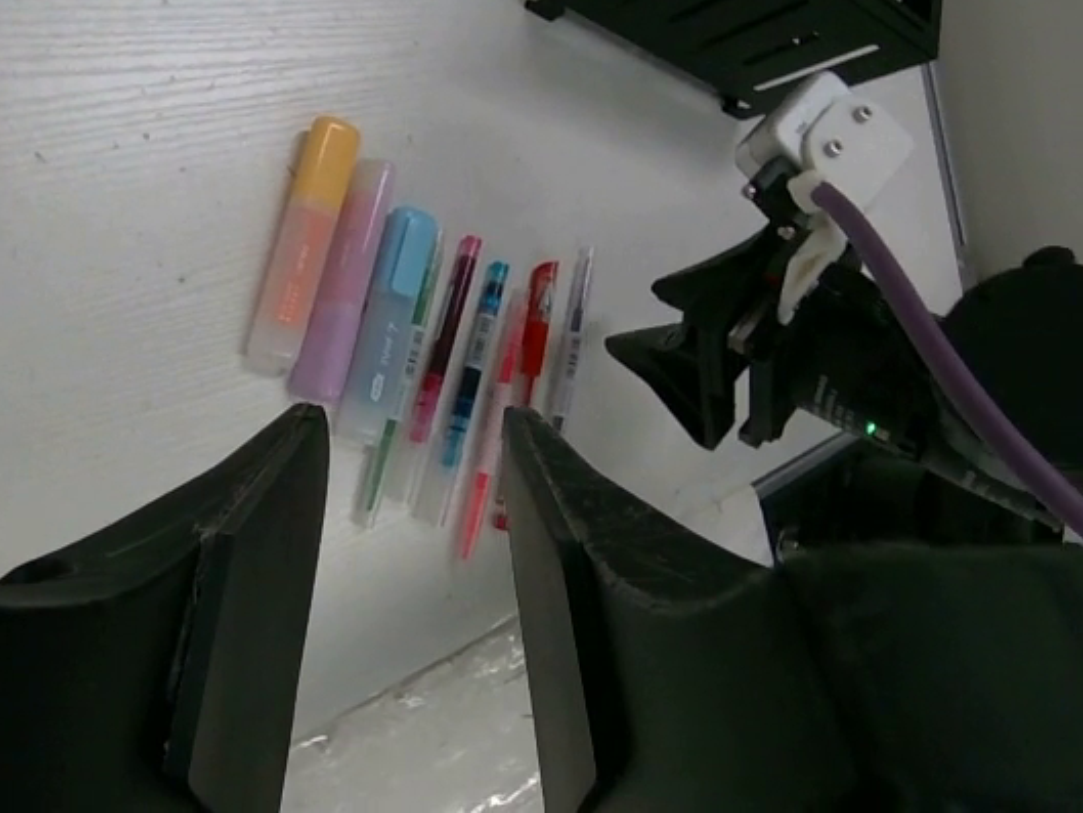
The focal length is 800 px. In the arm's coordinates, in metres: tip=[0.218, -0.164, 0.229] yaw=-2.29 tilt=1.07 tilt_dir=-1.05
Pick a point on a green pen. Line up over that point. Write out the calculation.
Green pen: at (377, 463)
Going straight down, the gripper lands at: (166, 412)
Error right in the image ≈ 0.099 m
Error up in the image ≈ -0.026 m
Image right, in the arm's axes = (cos(yaw), sin(yaw)) = (cos(-2.29), sin(-2.29)) = (-0.659, -0.752)
Image up, in the arm's axes = (-sin(yaw), cos(yaw)) = (0.752, -0.659)
Move = error right × image right + error up × image up = 0.099 × (-0.659, -0.752) + (-0.026) × (0.752, -0.659) = (-0.085, -0.057) m
New position = tip + move = (0.218, -0.164) + (-0.085, -0.057) = (0.133, -0.221) m
Distance to move = √((-0.085)² + (-0.057)²) = 0.102 m
Lined up already (within 0.02 m)? 0.102 ≥ 0.02, so no
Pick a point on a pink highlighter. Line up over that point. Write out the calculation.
Pink highlighter: at (318, 381)
Going straight down, the gripper lands at: (166, 412)
Error right in the image ≈ 0.062 m
Error up in the image ≈ 0.012 m
Image right, in the arm's axes = (cos(yaw), sin(yaw)) = (cos(-2.29), sin(-2.29)) = (-0.659, -0.752)
Image up, in the arm's axes = (-sin(yaw), cos(yaw)) = (0.752, -0.659)
Move = error right × image right + error up × image up = 0.062 × (-0.659, -0.752) + 0.012 × (0.752, -0.659) = (-0.032, -0.055) m
New position = tip + move = (0.218, -0.164) + (-0.032, -0.055) = (0.186, -0.219) m
Distance to move = √((-0.032)² + (-0.055)²) = 0.064 m
Lined up already (within 0.02 m)? 0.064 ≥ 0.02, so no
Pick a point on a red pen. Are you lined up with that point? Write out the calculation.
Red pen: at (545, 275)
Going straight down, the gripper lands at: (166, 412)
Error right in the image ≈ 0.199 m
Error up in the image ≈ 0.072 m
Image right, in the arm's axes = (cos(yaw), sin(yaw)) = (cos(-2.29), sin(-2.29)) = (-0.659, -0.752)
Image up, in the arm's axes = (-sin(yaw), cos(yaw)) = (0.752, -0.659)
Move = error right × image right + error up × image up = 0.199 × (-0.659, -0.752) + 0.072 × (0.752, -0.659) = (-0.077, -0.197) m
New position = tip + move = (0.218, -0.164) + (-0.077, -0.197) = (0.141, -0.361) m
Distance to move = √((-0.077)² + (-0.197)²) = 0.212 m
Lined up (within 0.02 m)? 0.212 ≥ 0.02, so no
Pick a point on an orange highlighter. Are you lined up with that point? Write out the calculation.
Orange highlighter: at (326, 162)
Going straight down, the gripper lands at: (166, 412)
Error right in the image ≈ 0.064 m
Error up in the image ≈ 0.112 m
Image right, in the arm's axes = (cos(yaw), sin(yaw)) = (cos(-2.29), sin(-2.29)) = (-0.659, -0.752)
Image up, in the arm's axes = (-sin(yaw), cos(yaw)) = (0.752, -0.659)
Move = error right × image right + error up × image up = 0.064 × (-0.659, -0.752) + 0.112 × (0.752, -0.659) = (0.042, -0.122) m
New position = tip + move = (0.218, -0.164) + (0.042, -0.122) = (0.260, -0.286) m
Distance to move = √(0.042² + (-0.122)²) = 0.129 m
Lined up (within 0.02 m)? 0.129 ≥ 0.02, so no
